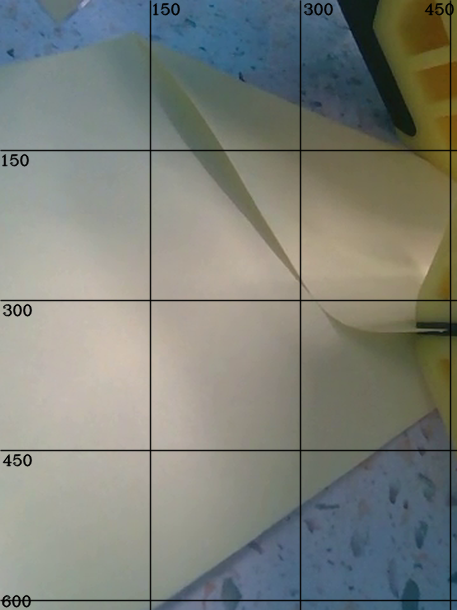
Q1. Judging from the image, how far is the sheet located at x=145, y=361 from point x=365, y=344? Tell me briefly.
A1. The distance is about 1.5 inches.

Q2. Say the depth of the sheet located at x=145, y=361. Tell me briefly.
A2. 3.1 inches or so.

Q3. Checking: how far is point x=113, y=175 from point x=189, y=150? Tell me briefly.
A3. Somewhere around 0.7 inches.

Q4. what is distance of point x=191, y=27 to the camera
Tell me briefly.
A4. Around 4.9 inches.

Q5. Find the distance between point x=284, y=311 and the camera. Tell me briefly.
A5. It's 3.4 inches away.

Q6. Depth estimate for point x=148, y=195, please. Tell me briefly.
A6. Approximately 3.7 inches.

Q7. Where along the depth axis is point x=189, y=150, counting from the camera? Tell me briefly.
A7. Depth: 4.0 inches.

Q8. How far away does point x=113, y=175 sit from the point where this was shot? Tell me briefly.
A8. It's roughly 3.7 inches from the lens.

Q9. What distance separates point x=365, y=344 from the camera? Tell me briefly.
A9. Roughly 3.4 inches from the viewpoint.

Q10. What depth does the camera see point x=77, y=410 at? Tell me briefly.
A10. 2.8 inches.

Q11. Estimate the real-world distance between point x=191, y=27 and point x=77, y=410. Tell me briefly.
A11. About 3.8 inches, straight-line.

